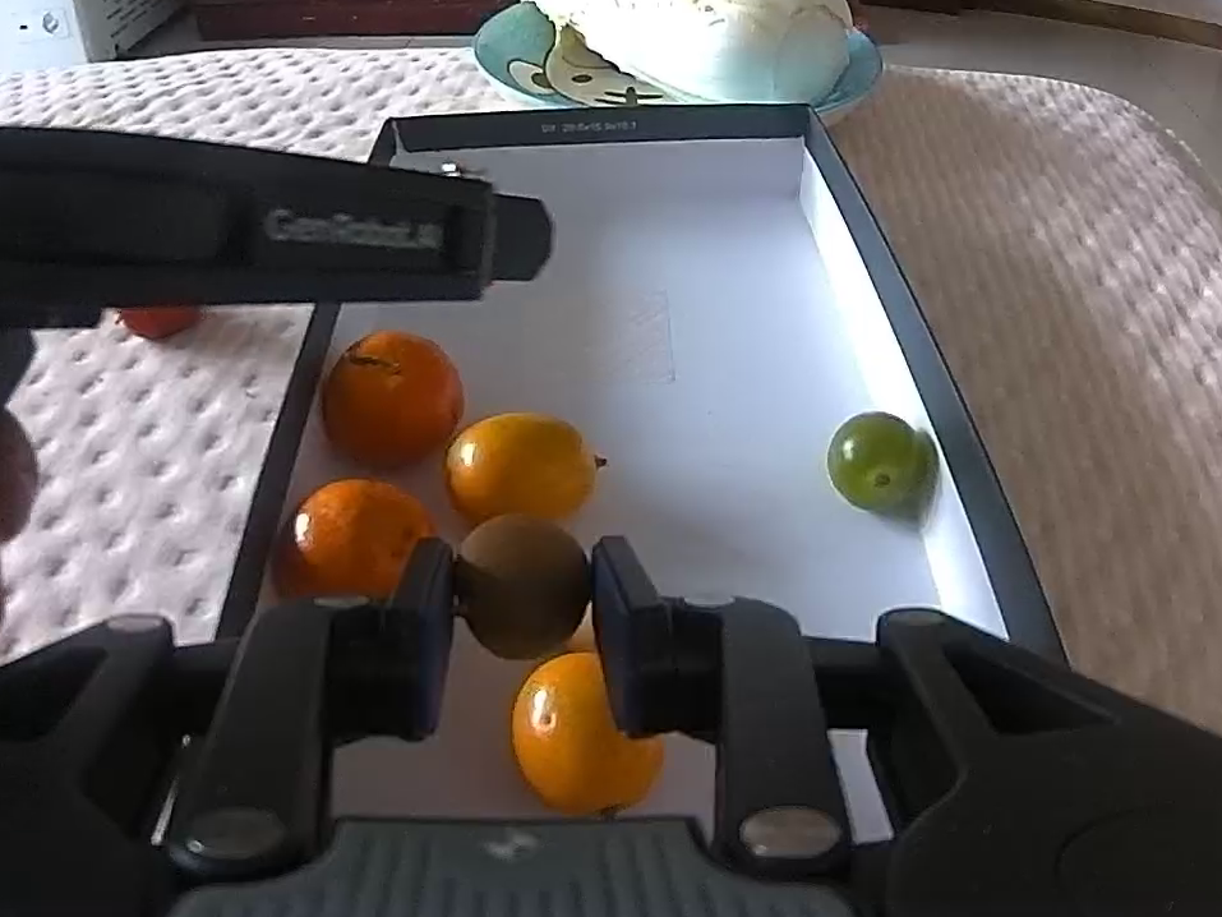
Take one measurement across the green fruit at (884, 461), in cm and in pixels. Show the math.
Real size ≈ 2.8 cm
Opposite edges: (866, 513), (900, 417)
Apparent size = √((900 - 866)² + (513 - 417)²) = 102 px
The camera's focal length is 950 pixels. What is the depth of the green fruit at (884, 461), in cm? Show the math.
Depth = focal length × real size / apparent size = 950 × 2.8 / 102 = 26.1 cm
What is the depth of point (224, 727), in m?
0.069
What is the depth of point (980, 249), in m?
0.356
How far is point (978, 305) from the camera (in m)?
0.328
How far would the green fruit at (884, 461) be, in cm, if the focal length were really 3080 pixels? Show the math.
Depth = focal length × real size / apparent size = 3080 × 2.8 / 102 = 84.5 cm
